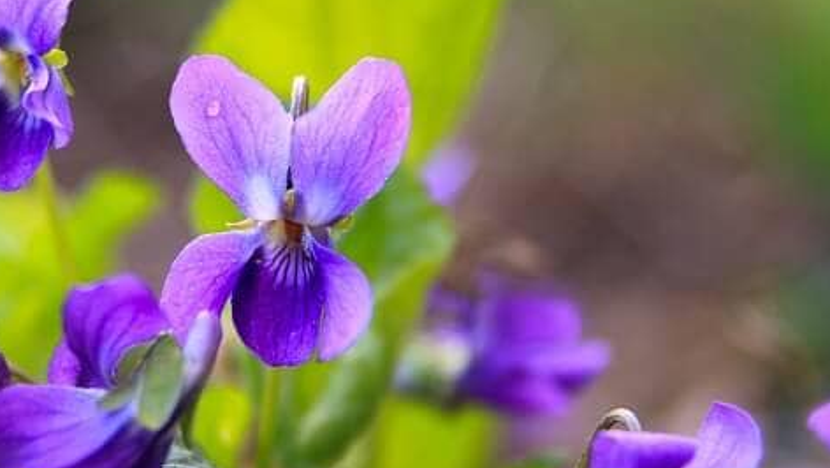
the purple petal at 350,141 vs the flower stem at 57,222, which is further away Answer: flower stem
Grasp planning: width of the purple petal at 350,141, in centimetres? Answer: 0.7
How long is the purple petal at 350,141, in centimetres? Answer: 1.1
